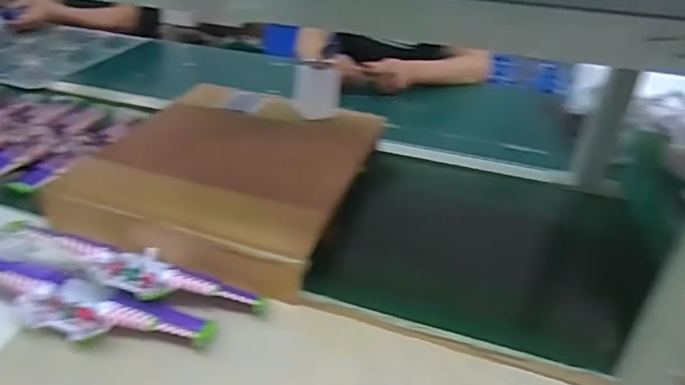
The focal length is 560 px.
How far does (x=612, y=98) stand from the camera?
878 mm

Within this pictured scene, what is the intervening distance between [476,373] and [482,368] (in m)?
0.011

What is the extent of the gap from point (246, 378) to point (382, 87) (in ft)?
2.633

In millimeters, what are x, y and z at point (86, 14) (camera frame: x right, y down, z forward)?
(-717, -501, 1475)

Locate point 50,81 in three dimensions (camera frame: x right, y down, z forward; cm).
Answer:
(-61.3, -23.4, 110.0)

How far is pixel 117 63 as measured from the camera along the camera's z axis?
49.77 inches

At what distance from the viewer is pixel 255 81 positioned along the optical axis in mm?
1353

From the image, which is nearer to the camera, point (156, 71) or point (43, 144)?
point (43, 144)

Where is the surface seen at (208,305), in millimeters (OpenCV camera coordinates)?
(-146, 121, 591)

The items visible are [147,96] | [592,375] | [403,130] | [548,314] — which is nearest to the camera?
[592,375]

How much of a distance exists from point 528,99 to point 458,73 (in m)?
0.169

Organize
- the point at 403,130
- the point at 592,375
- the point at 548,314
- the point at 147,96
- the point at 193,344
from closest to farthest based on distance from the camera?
the point at 193,344
the point at 592,375
the point at 548,314
the point at 147,96
the point at 403,130

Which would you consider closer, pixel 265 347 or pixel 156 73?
pixel 265 347

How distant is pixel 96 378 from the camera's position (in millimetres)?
507

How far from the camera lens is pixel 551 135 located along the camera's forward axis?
1.325 meters

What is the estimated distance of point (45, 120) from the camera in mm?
910

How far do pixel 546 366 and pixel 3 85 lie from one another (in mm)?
1035

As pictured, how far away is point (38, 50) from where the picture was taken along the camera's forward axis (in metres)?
1.271

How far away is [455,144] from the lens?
1364 millimetres

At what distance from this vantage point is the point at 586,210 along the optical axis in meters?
0.961

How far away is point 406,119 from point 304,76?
1.649 feet

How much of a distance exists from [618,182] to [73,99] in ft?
3.116

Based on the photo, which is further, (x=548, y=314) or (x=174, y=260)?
(x=548, y=314)
